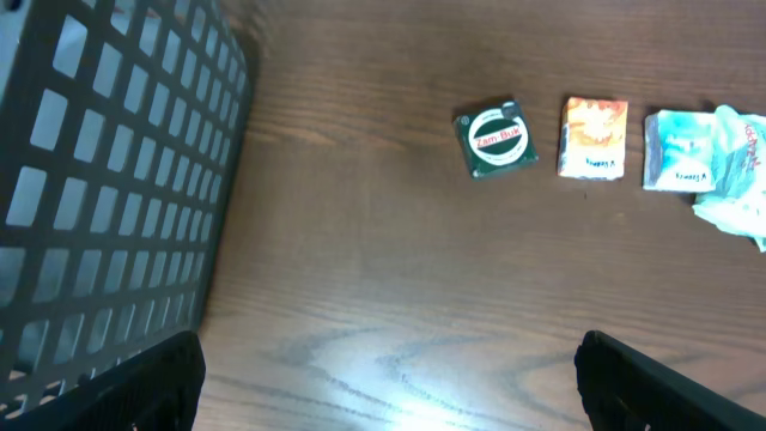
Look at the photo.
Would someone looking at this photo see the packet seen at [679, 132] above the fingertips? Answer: Yes.
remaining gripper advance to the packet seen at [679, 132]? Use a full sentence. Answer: Projected onto the approach axis, the distance from the fingertips to the packet seen at [679, 132] comes to 28.2 cm.
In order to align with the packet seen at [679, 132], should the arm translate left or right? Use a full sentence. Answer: In the photo, the packet seen at [679, 132] is found to the right of the gripper.
